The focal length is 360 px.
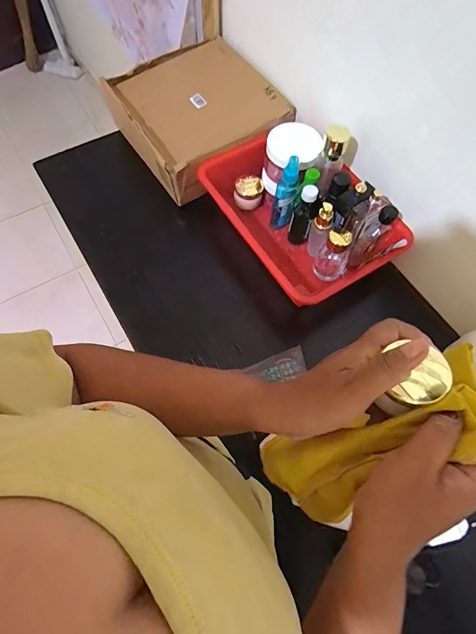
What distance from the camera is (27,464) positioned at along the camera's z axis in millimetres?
165

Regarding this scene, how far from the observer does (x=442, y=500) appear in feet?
0.738

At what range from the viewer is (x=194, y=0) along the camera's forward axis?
2.286ft

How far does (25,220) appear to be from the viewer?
1658 millimetres

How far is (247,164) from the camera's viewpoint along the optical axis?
0.644m

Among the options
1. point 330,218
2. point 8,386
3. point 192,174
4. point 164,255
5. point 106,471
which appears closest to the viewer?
point 106,471

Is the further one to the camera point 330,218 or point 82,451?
point 330,218

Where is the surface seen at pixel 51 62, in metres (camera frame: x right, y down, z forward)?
(-1.146, -1.566, 2.229)

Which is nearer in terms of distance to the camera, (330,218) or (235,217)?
(330,218)

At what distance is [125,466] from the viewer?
0.639 ft

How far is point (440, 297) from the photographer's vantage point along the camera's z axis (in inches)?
22.01

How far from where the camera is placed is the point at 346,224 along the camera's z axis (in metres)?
0.560

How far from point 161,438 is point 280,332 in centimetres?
43.2

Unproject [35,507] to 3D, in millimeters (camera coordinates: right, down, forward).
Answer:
(-86, 81, 154)

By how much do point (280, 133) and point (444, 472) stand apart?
54.8 centimetres

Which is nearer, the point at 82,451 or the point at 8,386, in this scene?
the point at 82,451

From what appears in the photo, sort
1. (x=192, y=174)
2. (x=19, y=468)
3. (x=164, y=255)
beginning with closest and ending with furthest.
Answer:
1. (x=19, y=468)
2. (x=192, y=174)
3. (x=164, y=255)

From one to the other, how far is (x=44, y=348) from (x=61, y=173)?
0.574 m

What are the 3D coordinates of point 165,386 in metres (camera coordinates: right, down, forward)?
(-0.064, 0.062, 0.320)

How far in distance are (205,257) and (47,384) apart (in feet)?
1.528

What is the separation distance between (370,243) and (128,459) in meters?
0.495

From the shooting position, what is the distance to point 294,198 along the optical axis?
0.598 metres

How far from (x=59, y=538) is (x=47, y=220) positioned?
5.699ft
